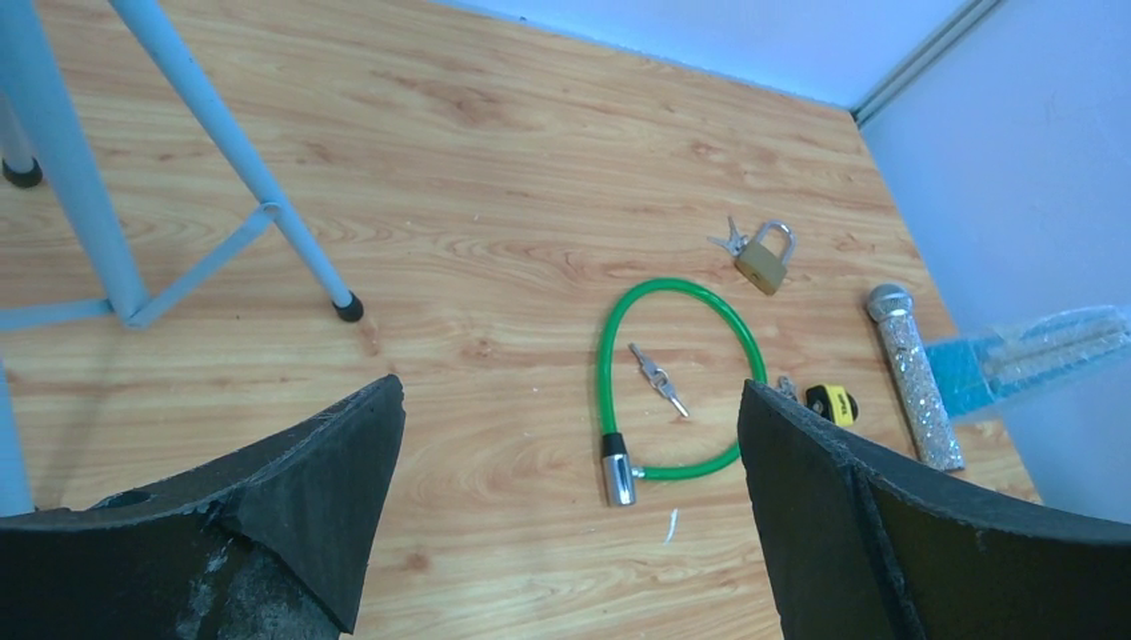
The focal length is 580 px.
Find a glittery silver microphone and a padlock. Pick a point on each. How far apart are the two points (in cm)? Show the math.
Glittery silver microphone: pixel (888, 300), depth ≈ 69.4 cm
Padlock: pixel (759, 266), depth ≈ 65.6 cm
Difference across the image ≈ 17.4 cm
Depth difference = 69.4 - 65.6 = 3.8 cm
Straight-line distance = sqrt(difference across the image^2 + depth difference^2) = sqrt(17.4^2 + 3.8^2) = 17.8 cm
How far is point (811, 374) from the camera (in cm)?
63.4
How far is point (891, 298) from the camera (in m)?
0.694
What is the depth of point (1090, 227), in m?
0.720
